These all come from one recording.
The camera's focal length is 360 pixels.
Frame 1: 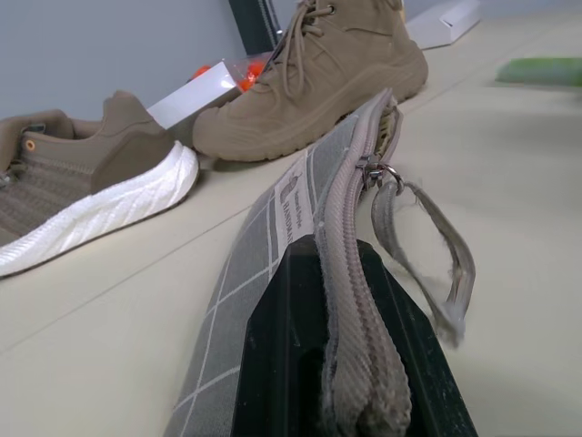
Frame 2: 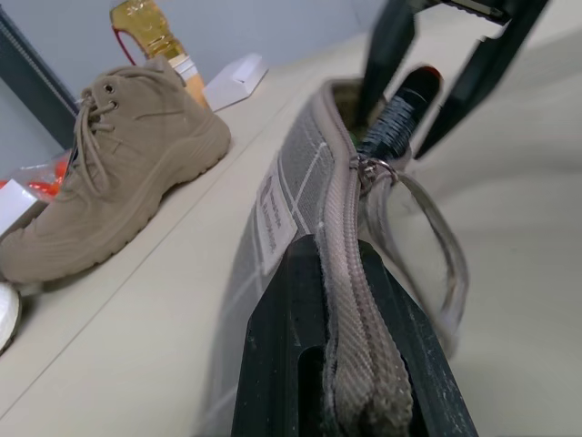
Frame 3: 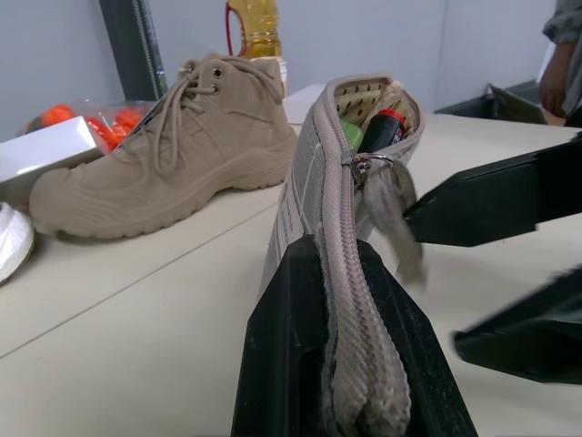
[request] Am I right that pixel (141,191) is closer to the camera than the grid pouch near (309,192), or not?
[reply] No
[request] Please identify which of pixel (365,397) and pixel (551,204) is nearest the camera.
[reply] pixel (365,397)
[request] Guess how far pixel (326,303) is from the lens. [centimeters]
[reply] 6.6
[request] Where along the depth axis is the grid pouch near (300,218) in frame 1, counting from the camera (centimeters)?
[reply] 12.3
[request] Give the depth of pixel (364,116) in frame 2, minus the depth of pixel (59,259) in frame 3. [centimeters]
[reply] -12.2
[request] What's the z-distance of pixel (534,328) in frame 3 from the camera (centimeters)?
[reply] 8.0
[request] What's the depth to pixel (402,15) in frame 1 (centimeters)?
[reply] 36.3
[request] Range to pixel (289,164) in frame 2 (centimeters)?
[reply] 13.4
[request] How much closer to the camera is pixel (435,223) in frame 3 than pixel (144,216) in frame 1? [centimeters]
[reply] 18.7
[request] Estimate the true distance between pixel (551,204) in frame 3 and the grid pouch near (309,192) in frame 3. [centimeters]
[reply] 10.2
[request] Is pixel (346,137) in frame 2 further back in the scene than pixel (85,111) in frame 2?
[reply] No
